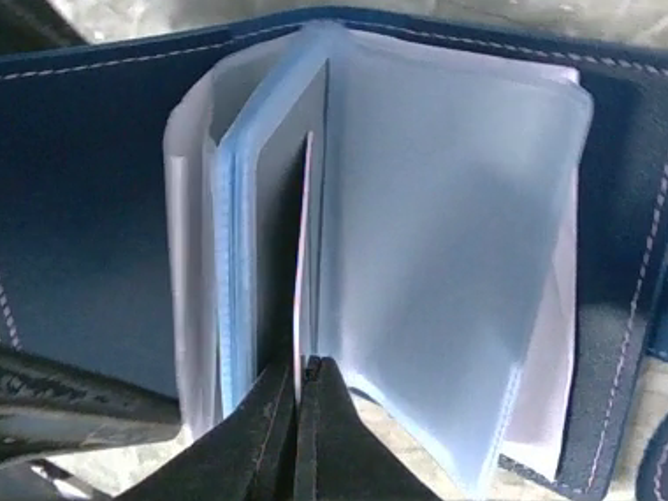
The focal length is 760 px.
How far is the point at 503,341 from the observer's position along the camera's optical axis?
0.15 m

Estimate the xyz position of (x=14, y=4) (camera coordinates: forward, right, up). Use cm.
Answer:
(13.6, -5.7, 4.4)

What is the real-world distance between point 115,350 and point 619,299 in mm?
106

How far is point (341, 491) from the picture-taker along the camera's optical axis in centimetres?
8.0

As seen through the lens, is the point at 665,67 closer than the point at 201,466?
No

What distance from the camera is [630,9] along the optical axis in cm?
13.4

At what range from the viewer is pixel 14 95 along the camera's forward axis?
0.450 ft

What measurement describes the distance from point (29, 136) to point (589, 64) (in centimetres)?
10.3

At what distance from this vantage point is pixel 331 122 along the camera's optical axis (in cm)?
15.4

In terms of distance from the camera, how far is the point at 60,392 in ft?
0.40

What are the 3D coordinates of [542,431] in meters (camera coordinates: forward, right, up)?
(0.169, 0.047, -0.041)

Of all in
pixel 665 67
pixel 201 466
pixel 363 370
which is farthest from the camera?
pixel 363 370

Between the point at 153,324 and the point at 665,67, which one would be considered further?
the point at 153,324

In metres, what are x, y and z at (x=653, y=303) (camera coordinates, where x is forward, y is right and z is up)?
(0.148, 0.062, -0.010)

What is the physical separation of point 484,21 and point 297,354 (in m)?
0.07

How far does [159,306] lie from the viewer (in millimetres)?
163

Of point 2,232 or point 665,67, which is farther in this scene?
point 2,232

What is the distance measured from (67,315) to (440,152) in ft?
0.28

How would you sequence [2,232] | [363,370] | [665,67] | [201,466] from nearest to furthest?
[201,466]
[665,67]
[2,232]
[363,370]

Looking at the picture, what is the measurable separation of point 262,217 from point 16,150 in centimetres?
5.2

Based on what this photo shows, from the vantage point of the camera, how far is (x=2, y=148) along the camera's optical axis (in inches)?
5.59

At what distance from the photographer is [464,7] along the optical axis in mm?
151

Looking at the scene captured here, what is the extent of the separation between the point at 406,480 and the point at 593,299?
0.269 ft
